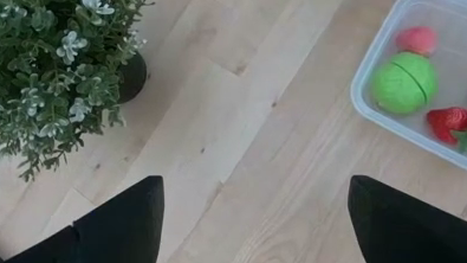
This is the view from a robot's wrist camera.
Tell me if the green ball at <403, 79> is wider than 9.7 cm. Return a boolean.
False
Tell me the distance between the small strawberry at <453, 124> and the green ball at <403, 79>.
5.5 cm.
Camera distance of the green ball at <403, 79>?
31.8 cm.
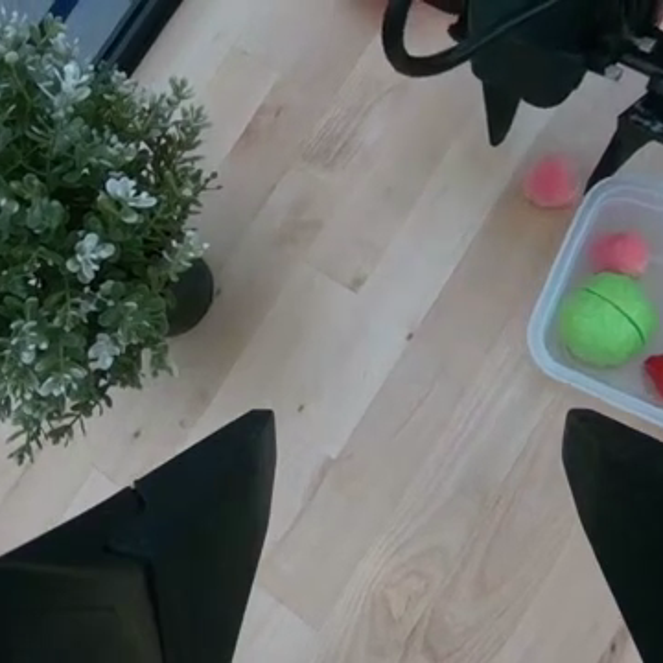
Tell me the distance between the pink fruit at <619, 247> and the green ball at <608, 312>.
4.6 cm.
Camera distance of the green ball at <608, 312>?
32.3 cm.
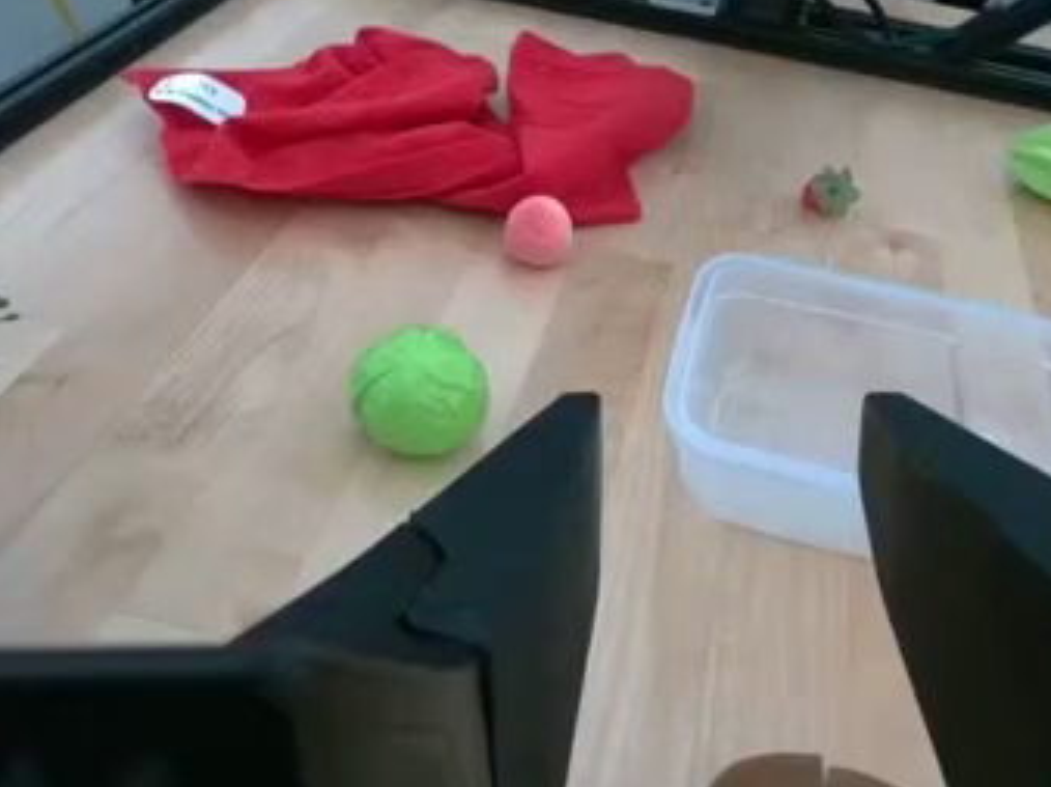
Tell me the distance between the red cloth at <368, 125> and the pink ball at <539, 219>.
11.9 cm.
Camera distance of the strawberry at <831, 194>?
56.6 cm.
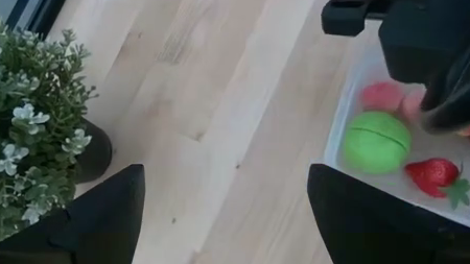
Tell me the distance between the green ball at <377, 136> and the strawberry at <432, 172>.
4.9 cm.
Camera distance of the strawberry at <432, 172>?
25.9 cm.
